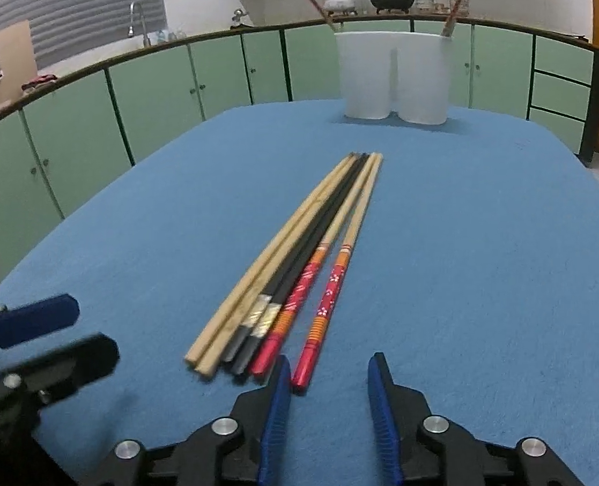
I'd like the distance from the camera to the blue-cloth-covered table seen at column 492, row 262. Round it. It's about 16 centimeters away.
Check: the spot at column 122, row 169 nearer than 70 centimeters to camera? No
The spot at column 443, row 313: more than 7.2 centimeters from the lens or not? Yes
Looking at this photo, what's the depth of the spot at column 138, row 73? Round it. I'd say 131 centimeters.
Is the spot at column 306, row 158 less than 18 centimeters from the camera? No
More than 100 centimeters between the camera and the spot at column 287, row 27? Yes
